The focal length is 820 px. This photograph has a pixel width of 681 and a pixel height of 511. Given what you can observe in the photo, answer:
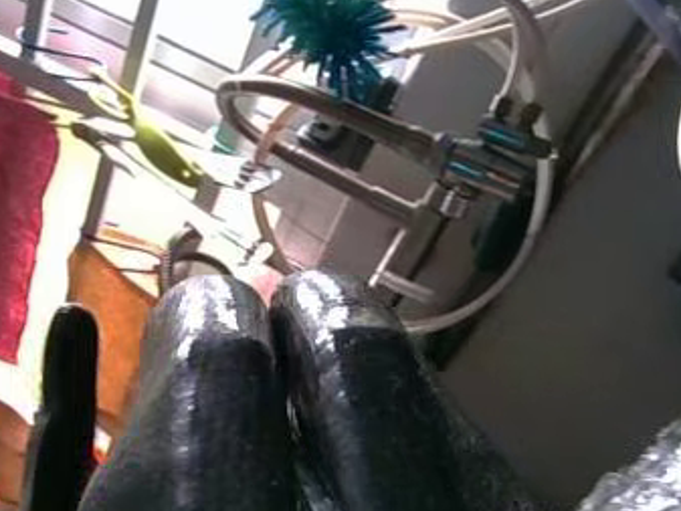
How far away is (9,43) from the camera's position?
753 mm

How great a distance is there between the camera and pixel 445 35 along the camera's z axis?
1.842 ft

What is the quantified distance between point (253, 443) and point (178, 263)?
686 millimetres

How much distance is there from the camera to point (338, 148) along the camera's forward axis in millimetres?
621

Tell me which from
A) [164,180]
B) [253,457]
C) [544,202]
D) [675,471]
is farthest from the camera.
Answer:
[164,180]

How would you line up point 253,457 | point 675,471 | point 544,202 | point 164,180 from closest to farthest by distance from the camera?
point 253,457 < point 675,471 < point 544,202 < point 164,180

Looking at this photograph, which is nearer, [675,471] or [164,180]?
[675,471]

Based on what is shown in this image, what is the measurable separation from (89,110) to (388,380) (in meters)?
0.715

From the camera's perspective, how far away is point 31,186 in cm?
78.6

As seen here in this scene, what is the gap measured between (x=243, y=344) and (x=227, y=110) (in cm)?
55.2

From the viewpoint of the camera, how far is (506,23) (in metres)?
0.552

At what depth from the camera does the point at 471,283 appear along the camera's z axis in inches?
25.16

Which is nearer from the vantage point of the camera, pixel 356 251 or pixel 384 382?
pixel 384 382

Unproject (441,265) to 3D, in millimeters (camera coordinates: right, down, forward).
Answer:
(76, 8, 641)

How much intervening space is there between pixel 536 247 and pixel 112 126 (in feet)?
1.233

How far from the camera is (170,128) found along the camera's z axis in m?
0.743

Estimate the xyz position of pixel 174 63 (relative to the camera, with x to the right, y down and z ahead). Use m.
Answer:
(-0.153, -0.176, 0.750)

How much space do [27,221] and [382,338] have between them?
2.627 ft

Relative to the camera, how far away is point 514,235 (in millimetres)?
585

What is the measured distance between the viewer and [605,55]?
585 millimetres

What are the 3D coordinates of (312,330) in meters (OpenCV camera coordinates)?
(-0.003, 0.007, 0.076)

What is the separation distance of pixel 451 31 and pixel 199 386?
526 mm
